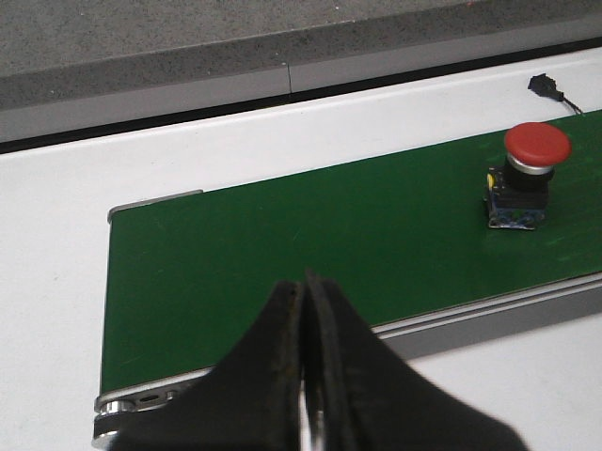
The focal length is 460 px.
[request] How far off is pixel x=378, y=195 from whoever took this picture?
[reply] 37.1 cm
[request] From where this photo was taken, how far away is pixel x=477, y=313?
[reply] 31.3 cm
[request] From where this photo was taken, how far away is pixel x=149, y=116?
[reply] 54.9 cm
[request] How far is pixel x=427, y=64 from me, looking through this camera?
[reply] 57.1 cm
[request] For this image, determine the depth of pixel x=539, y=362.
[reply] 34.5 cm
[request] Find the distance between pixel x=574, y=215 and the camera.
[reply] 34.2 cm
[request] How far away from the viewer does pixel x=201, y=196 sit?
[reply] 38.4 cm
[request] Between pixel x=149, y=116 and pixel x=427, y=64, how far is it?
[reply] 34.3 cm
